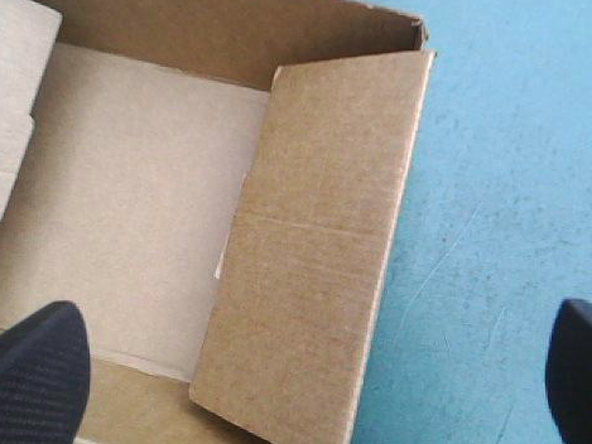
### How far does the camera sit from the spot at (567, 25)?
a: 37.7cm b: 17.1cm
a: 37.7cm

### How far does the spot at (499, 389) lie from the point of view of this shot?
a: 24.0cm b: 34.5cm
b: 34.5cm

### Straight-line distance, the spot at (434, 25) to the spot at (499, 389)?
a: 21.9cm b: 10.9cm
a: 21.9cm

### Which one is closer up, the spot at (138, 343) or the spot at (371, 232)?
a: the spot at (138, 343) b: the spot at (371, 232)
b: the spot at (371, 232)

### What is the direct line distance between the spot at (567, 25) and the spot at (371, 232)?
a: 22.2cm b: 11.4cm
a: 22.2cm

